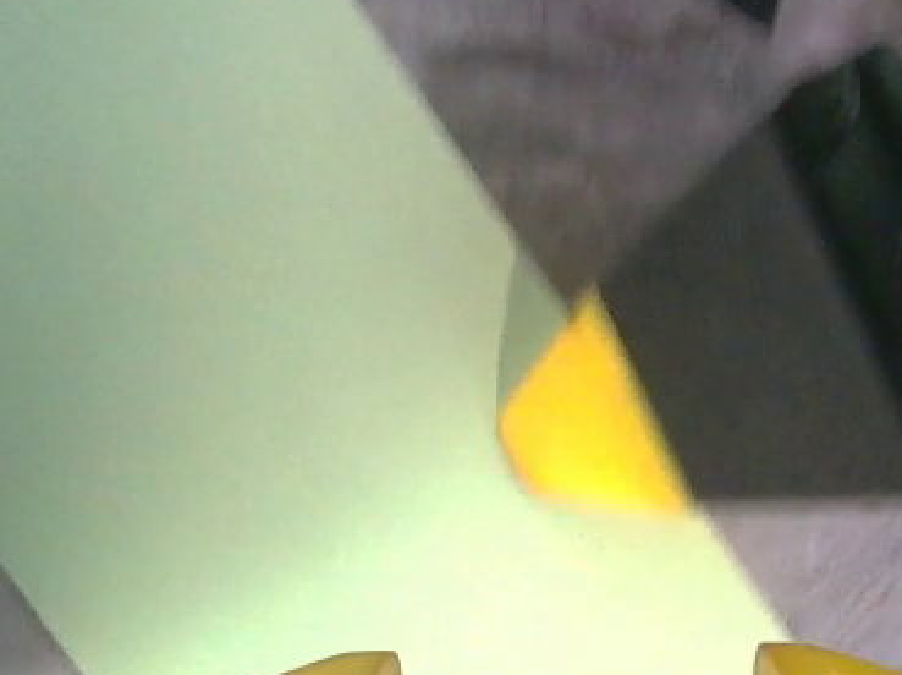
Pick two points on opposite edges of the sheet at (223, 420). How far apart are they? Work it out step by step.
Physical size ≈ 10.8 cm
Opposite edges: (5, 568), (507, 228)
Apparent size = √((507 - 5)² + (568 - 228)²) = 606 px
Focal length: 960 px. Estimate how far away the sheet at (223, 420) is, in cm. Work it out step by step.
Distance from the camera = focal length · physical size / apparent size = 960 · 10.8 / 606 = 17.1 cm
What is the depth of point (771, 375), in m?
0.136
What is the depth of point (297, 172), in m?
0.182
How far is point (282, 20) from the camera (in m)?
0.185
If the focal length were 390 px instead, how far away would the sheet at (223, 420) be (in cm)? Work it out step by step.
Distance from the camera = focal length · physical size / apparent size = 390 · 10.8 / 606 = 7.0 cm
